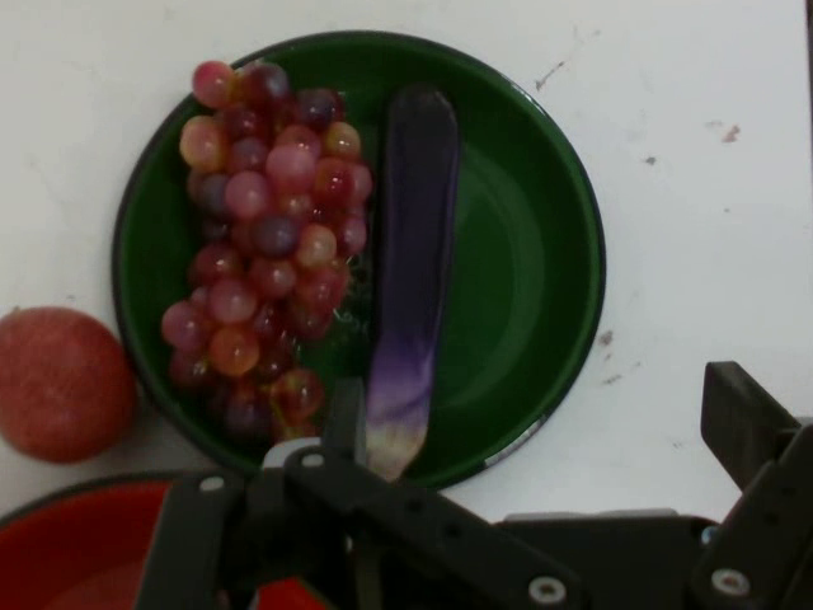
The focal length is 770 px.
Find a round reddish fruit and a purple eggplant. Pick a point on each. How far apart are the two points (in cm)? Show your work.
Round reddish fruit: at (56, 380), depth: about 30.1 cm
Purple eggplant: at (412, 254), depth: about 33.3 cm
Gap in the image plane: about 14.7 cm
Depth gap = 33.3 - 30.1 = 3.2 cm
Distance = sqrt(gap in the image plane^2 + depth gap^2) = sqrt(14.7^2 + 3.2^2) = 15.0 cm
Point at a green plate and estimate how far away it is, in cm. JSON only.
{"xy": [534, 254], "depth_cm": 37.4}
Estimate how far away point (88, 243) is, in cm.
37.0
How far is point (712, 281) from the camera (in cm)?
38.4
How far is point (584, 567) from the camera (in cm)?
10.7
